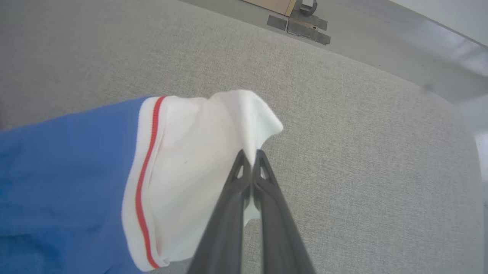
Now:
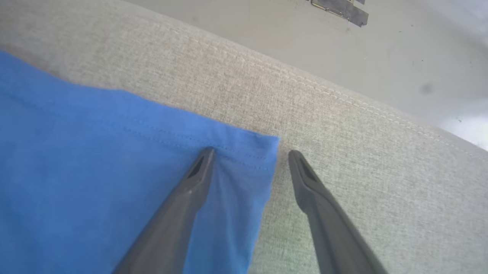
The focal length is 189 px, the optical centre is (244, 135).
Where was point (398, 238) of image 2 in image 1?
[323, 85]
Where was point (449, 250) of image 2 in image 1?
[365, 102]
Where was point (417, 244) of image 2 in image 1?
[337, 91]
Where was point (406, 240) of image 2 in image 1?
[328, 87]
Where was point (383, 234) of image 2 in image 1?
[312, 82]
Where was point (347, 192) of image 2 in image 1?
[288, 61]
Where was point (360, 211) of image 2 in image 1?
[297, 69]
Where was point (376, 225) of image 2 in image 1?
[307, 76]
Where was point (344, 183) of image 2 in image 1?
[286, 57]
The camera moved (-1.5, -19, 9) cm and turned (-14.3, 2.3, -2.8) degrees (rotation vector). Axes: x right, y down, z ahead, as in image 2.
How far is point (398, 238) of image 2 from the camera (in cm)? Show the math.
Match in image 1: (323, 85)
Lens distortion: too large to triangulate
Depth by eye: about 13.0 cm
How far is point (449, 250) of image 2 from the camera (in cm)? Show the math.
Match in image 1: (365, 102)
Lens distortion: too large to triangulate
Depth by eye: about 14.2 cm
